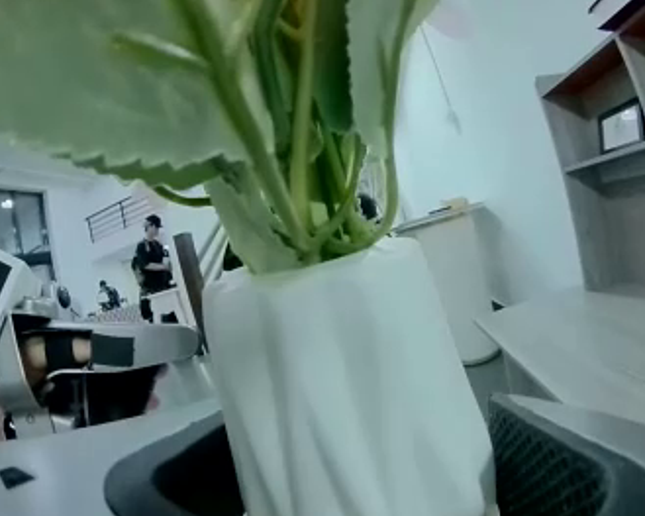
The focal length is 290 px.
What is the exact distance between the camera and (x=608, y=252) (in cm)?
58.6

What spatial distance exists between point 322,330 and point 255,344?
0.018 meters

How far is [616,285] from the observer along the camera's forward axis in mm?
558

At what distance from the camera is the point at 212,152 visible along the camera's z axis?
0.232 feet

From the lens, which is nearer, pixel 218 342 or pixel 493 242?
pixel 218 342

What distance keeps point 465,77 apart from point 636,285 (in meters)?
1.301

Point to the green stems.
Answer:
[277, 16]

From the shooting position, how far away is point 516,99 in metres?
0.907

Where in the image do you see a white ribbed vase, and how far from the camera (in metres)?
[353, 446], 0.071 metres

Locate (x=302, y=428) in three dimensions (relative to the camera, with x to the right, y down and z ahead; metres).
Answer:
(-0.006, 0.044, 0.072)

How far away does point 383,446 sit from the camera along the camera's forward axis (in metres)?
0.071

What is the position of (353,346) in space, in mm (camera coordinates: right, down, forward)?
(8, 23, 74)

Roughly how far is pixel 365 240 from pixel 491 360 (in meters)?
1.485

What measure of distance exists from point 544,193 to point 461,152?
887 mm

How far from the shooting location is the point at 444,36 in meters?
1.362

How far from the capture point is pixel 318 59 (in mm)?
70

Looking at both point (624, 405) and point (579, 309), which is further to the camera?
point (579, 309)

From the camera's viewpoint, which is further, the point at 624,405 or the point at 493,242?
the point at 493,242

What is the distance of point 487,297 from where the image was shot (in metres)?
1.280
